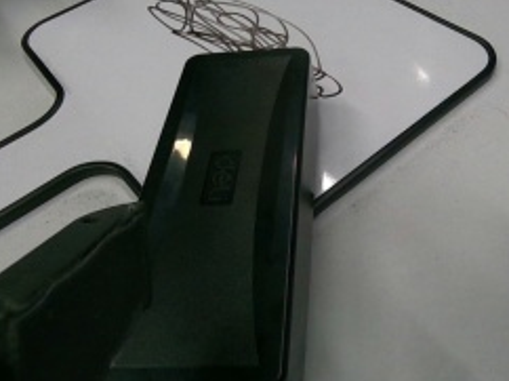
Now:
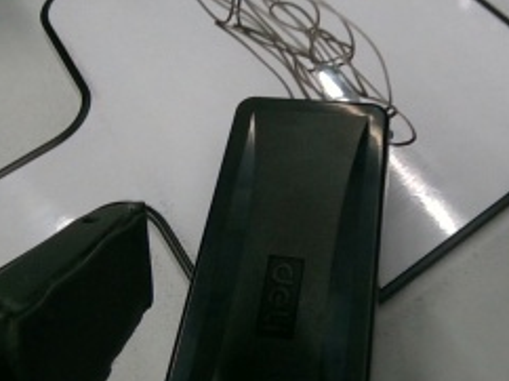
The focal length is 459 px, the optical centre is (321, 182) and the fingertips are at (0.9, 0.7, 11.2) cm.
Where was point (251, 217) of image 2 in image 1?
[196, 129]
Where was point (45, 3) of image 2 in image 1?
[25, 33]
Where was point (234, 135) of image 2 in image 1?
[181, 84]
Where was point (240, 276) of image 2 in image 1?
[187, 168]
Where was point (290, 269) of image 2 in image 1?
[230, 159]
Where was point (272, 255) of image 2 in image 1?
[214, 152]
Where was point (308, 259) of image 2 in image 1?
[244, 151]
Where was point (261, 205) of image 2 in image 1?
[205, 120]
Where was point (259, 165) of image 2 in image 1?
[203, 96]
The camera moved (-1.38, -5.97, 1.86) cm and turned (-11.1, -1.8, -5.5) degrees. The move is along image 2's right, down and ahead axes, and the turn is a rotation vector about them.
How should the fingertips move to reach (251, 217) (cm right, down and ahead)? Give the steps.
Match in image 1: (196, 129)
Lens distortion: small
With the camera's turn undone = (196, 129) rotated by (11.1, 1.8, 5.5) degrees = (216, 25)
Disparity in y = 25 - 217 = -192 px
Pixels from centre = 25 - 182 = -157 px
Depth = (focal length * move down - pixels from centre * move ahead) / disparity = (459 * (-5.97) - (-157) * 1.86) / (-192) = (-2740.23 - (-292.02)) / (-192) = -2448.21 / (-192) = 12.8 cm
Right of the camera = (x - centre x) * depth / focal length = (251 - 321) * 12.8 / 459 = -2.0 cm
Down from the camera = (y - centre y) * depth / focal length = (217 - 182) * 12.8 / 459 = 1.0 cm
From the fingertips = (right, down, depth) - fingertips = (-2.0, 1.0, 12.8) - (0.9, 0.7, 11.2) = (-2.9, 0.3, 1.6) cm
Between the fingers? maybe
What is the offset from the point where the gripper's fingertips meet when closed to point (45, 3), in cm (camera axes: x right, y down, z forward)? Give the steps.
Match in image 1: (25, 33)
Lens distortion: small
With the camera's turn undone = (25, 33) rotated by (11.1, 1.8, 5.5) degrees = (40, -99)
Disparity in y = -99 - 3 = -102 px
Pixels from centre = -99 - 182 = -281 px
Depth = (focal length * move down - pixels from centre * move ahead) / disparity = (459 * (-5.97) - (-281) * 1.86) / (-102) = (-2740.23 - (-522.66)) / (-102) = -2217.57 / (-102) = 21.7 cm
Right of the camera = (x - centre x) * depth / focal length = (45 - 321) * 21.7 / 459 = -13.0 cm
Down from the camera = (y - centre y) * depth / focal length = (3 - 182) * 21.7 / 459 = -8.5 cm
From the fingertips = (right, down, depth) - fingertips = (-13.0, -8.5, 21.7) - (0.9, 0.7, 11.2) = (-13.9, -9.2, 10.5) cm
Between the fingers? no
